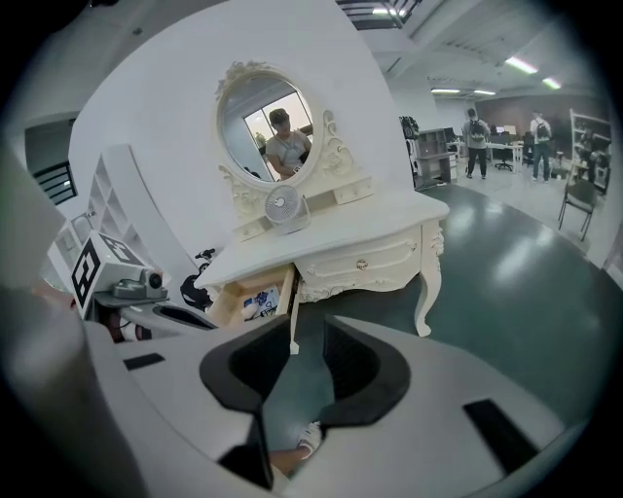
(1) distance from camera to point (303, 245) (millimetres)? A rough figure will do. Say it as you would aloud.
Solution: four hundred forty-seven millimetres
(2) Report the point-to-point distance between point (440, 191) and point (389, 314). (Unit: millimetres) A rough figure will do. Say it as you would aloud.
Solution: two thousand eight hundred sixty-six millimetres
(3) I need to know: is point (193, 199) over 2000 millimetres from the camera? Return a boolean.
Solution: false
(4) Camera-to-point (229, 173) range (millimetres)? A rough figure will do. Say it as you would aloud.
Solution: six hundred seventy-one millimetres
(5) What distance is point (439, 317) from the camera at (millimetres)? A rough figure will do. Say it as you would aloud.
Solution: six hundred seventy millimetres
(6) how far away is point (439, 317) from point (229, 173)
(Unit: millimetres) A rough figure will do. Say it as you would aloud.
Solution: one thousand four hundred fifty-six millimetres
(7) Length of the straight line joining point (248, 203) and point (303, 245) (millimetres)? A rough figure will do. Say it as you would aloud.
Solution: four hundred ninety-eight millimetres
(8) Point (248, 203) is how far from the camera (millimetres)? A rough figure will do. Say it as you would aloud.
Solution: seven hundred fifty-five millimetres
